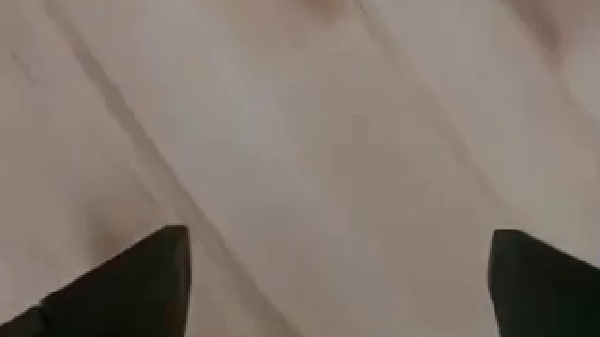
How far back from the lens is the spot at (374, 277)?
21.0 centimeters
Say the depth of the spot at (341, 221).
21.2 centimeters
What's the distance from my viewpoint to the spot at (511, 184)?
21.4 centimeters
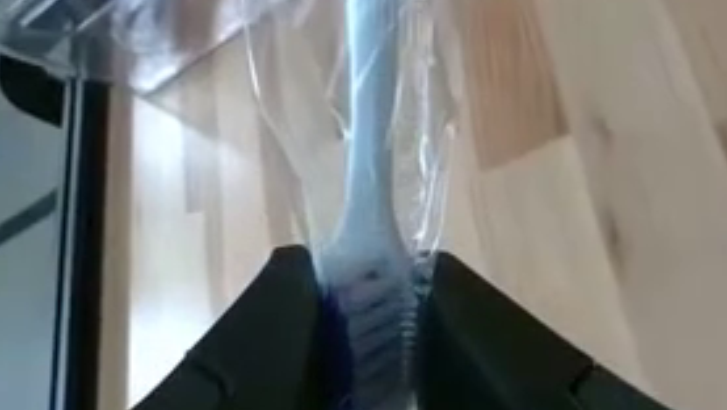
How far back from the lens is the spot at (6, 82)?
55.3 centimeters
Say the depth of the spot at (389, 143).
10.0 centimeters
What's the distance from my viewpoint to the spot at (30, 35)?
42.8 centimeters
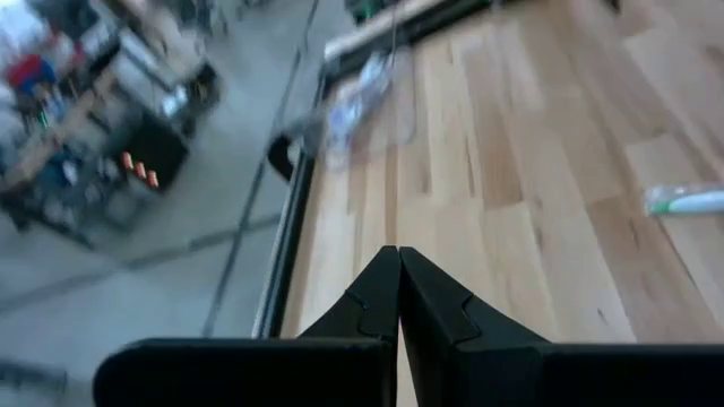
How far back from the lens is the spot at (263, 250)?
201.5 centimeters
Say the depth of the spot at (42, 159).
269.6 centimeters
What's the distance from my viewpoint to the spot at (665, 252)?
26.1 centimeters
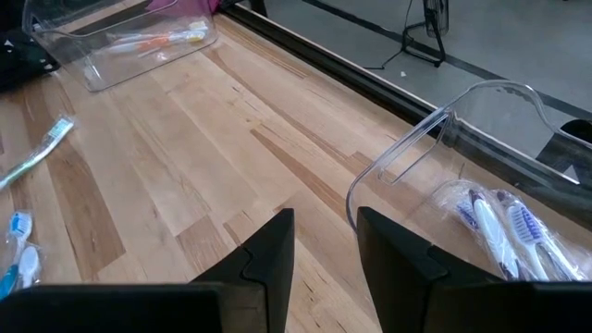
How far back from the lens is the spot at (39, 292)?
3.4 centimeters
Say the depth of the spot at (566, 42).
173.2 centimeters
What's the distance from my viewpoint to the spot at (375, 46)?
191.9 centimeters
